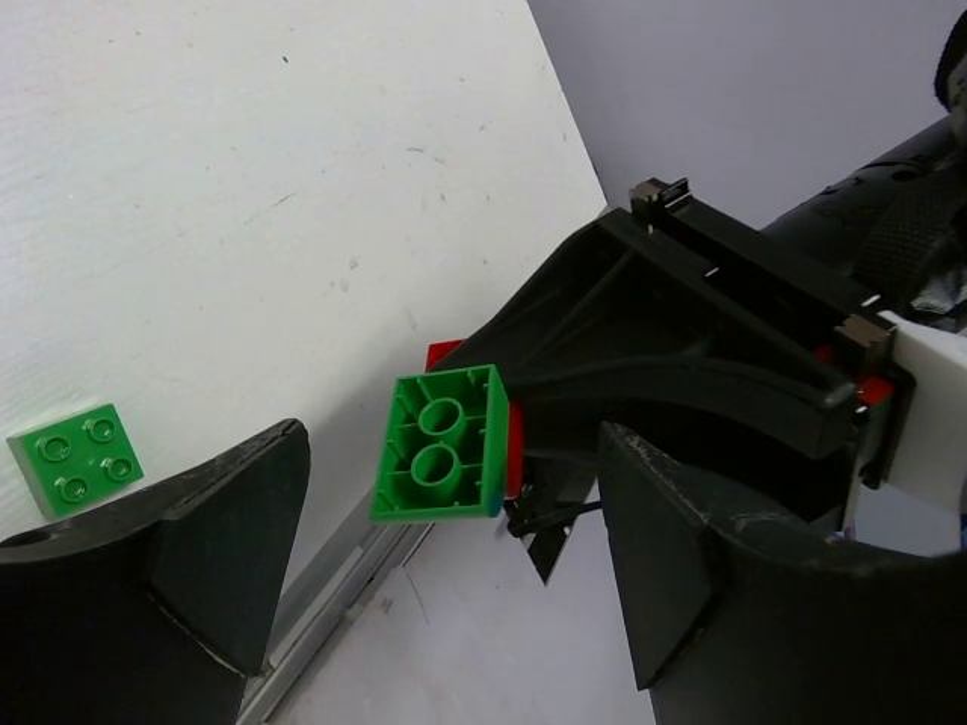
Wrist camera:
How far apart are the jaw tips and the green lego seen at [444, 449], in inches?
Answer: about 0.5 inches
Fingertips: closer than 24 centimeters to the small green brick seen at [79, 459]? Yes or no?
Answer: yes
